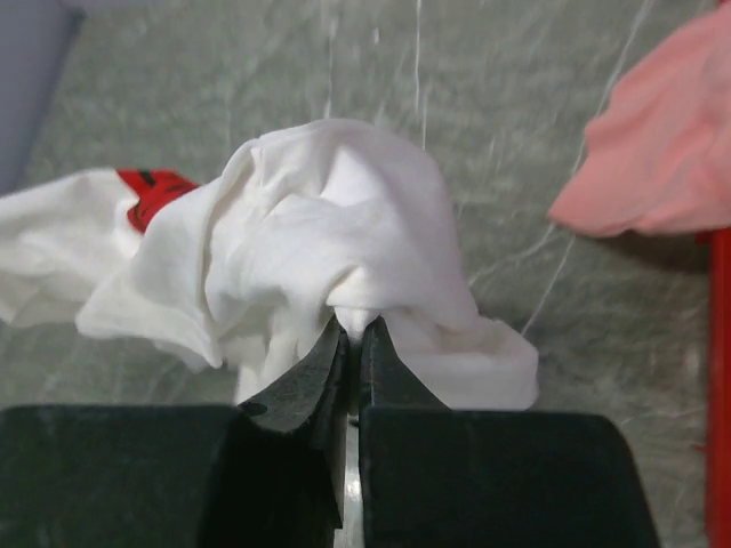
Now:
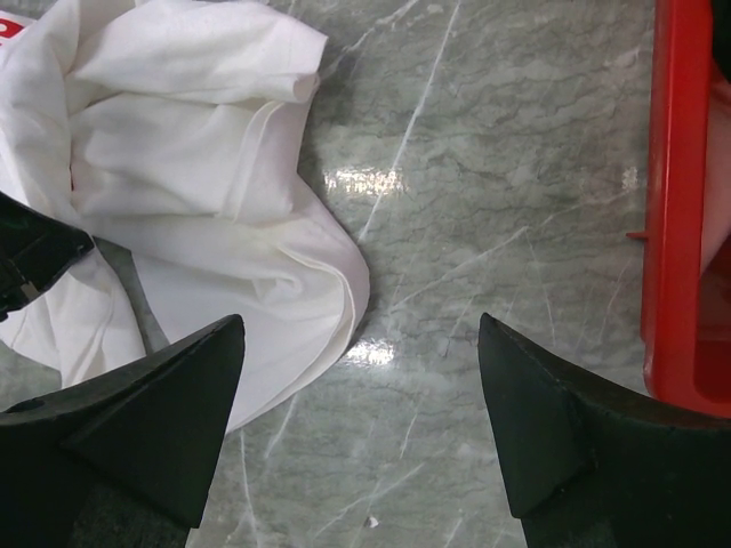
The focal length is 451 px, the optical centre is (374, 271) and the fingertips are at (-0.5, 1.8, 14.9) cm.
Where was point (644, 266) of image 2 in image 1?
[706, 474]
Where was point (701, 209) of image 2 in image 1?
out of view
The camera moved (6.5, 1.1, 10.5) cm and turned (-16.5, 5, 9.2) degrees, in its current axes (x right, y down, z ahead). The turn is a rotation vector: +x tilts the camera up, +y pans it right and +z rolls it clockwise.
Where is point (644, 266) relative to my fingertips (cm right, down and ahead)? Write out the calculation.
Same point in image 1: (706, 474)
Lens distortion: small, but the point shifts too little to triangulate reliably
Depth by eye ≈ 21.9 cm
Right of the camera ≈ 13.3 cm
Down from the camera ≈ -0.3 cm
From the fingertips = (right, down, depth) − fingertips = (13.3, -0.3, 21.9) − (-0.5, 1.8, 14.9) = (13.8, -2.1, 7.0) cm
Would closing now pinch that exact spot? no
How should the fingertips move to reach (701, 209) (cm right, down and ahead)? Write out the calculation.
Same point in image 1: out of view, so can't triangulate
Depth by eye ≈ 16.1 cm
Right of the camera ≈ 11.9 cm
Down from the camera ≈ -2.3 cm
From the fingertips = (right, down, depth) − fingertips = (11.9, -2.3, 16.1) − (-0.5, 1.8, 14.9) = (12.4, -4.1, 1.2) cm
Would closing now pinch that exact spot? no
